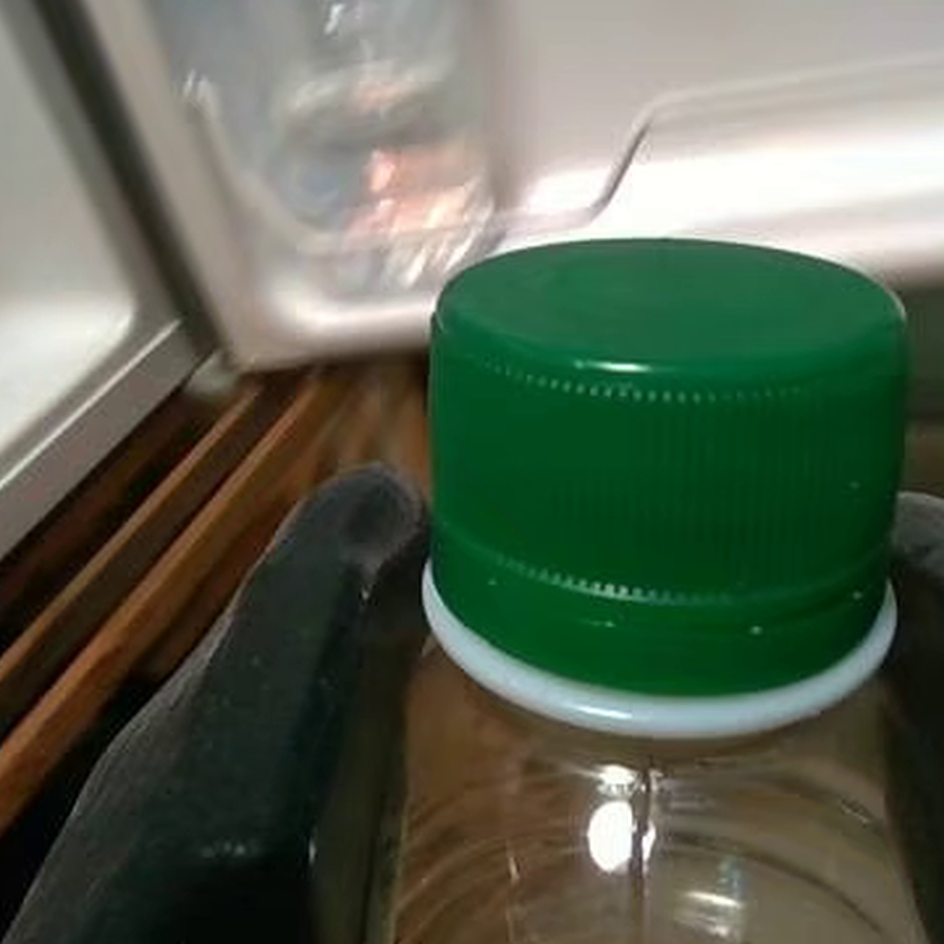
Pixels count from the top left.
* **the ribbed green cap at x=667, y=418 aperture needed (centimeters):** 3
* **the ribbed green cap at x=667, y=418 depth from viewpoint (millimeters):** 59
